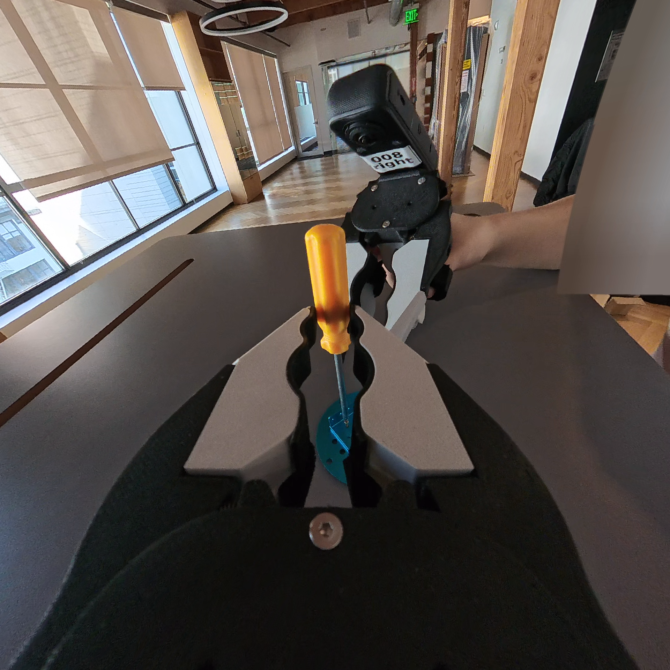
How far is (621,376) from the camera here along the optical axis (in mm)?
216

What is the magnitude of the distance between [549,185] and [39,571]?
3.251 meters

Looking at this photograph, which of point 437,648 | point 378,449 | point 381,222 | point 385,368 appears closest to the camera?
point 437,648

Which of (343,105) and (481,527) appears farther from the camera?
(343,105)

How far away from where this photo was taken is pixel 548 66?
3.550 metres

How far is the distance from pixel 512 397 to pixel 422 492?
7.63 inches

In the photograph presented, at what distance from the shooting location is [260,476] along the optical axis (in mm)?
66

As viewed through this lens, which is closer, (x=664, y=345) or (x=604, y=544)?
(x=604, y=544)

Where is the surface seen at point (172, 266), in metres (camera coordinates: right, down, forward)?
(-0.316, -0.134, 0.547)

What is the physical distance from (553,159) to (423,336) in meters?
2.951

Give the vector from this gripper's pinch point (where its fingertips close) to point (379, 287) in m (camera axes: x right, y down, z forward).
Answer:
(0.042, -0.030, 0.108)

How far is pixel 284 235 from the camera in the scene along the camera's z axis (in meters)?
0.584

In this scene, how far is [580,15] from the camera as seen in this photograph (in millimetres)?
3027

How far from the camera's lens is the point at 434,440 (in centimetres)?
7.0

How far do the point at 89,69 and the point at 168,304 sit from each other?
4.960m

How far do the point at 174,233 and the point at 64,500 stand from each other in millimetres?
5034

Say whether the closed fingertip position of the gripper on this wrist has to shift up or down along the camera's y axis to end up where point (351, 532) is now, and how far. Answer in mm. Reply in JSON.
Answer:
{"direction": "down", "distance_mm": 50}

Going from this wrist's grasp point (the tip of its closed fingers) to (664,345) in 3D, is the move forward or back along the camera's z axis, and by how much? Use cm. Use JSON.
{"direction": "forward", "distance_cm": 8.9}

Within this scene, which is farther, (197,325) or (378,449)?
(197,325)

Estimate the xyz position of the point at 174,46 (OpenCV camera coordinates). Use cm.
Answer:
(-255.9, -458.8, 447.7)

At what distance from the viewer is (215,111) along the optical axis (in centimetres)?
492.7

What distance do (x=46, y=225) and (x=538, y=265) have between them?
4445 mm

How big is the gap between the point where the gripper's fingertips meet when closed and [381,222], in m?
0.111

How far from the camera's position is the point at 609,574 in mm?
135

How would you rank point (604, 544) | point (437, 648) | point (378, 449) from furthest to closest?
point (604, 544), point (378, 449), point (437, 648)

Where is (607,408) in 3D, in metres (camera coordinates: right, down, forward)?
(0.192, 0.052, 0.198)

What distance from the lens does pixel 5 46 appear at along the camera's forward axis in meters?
2.612
